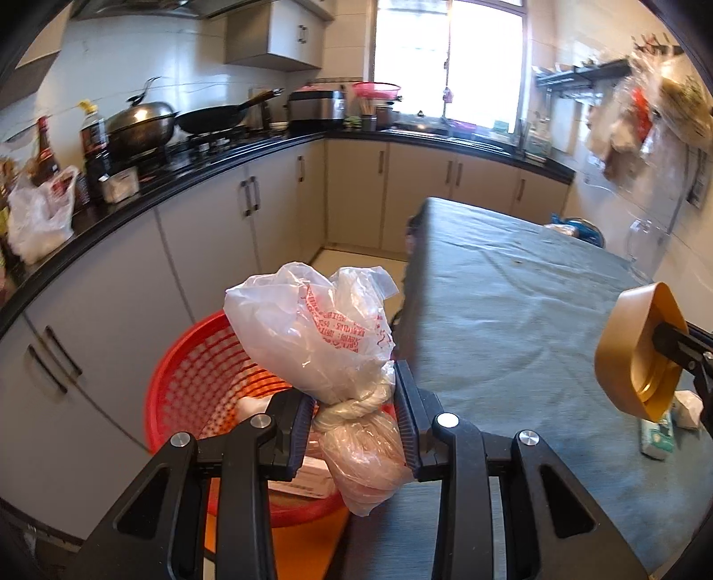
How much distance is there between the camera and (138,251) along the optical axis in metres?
0.462

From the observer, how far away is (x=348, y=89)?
1539 millimetres

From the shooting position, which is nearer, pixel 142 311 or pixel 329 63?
pixel 142 311

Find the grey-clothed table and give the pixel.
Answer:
(512, 312)

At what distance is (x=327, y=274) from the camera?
155.6cm

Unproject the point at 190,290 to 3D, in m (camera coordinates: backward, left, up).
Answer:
(-0.670, 0.459, 0.018)

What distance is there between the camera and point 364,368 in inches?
3.55

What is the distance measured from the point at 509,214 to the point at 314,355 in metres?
1.591

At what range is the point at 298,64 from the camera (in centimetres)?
129.1

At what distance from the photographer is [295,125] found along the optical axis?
132.8 centimetres

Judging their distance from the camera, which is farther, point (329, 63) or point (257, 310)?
point (329, 63)

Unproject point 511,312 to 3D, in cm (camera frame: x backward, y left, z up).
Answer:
(-27.6, -18.0, -1.8)

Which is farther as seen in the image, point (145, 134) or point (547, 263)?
point (145, 134)

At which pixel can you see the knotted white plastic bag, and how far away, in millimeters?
(321,330), 83 millimeters

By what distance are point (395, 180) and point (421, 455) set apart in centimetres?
151.9

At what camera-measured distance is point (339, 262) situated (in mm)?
1666

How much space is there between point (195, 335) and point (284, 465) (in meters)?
0.210

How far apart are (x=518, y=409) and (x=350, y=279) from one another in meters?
0.187

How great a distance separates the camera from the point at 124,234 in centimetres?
41.3
